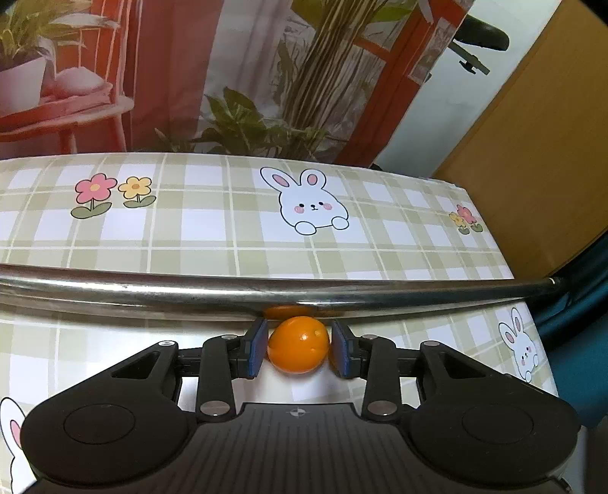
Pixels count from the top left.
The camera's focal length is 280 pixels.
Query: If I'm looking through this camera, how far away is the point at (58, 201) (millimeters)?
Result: ~170 millimetres
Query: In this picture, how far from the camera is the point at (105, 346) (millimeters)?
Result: ~134 millimetres
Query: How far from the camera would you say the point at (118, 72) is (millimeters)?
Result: ~271 millimetres
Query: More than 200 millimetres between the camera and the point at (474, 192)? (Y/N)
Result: Y
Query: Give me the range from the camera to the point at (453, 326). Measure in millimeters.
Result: ~227 millimetres
